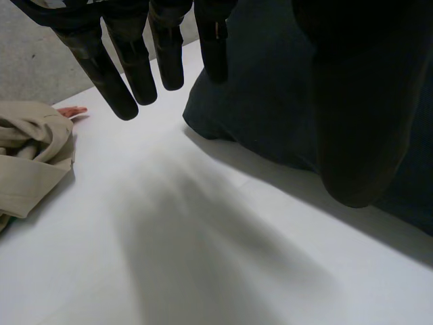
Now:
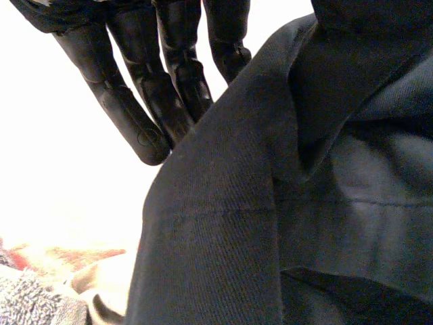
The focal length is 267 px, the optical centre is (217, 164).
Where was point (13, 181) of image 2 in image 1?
out of view
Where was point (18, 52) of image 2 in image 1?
out of view
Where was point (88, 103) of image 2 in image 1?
out of view
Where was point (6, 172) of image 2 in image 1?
out of view
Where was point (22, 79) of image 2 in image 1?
out of view
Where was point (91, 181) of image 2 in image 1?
out of view
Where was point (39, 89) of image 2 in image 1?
out of view
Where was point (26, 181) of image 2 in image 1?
out of view
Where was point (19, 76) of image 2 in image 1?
out of view
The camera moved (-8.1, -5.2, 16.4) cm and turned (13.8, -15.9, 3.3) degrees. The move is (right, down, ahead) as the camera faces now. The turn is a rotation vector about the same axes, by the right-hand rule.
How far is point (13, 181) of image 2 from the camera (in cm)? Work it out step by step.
Same point in image 1: out of view, so can't triangulate
Estimated depth ~ 43.2 cm
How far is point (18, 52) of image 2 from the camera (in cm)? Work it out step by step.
Same point in image 1: out of view, so can't triangulate
Estimated depth ~ 40.1 cm
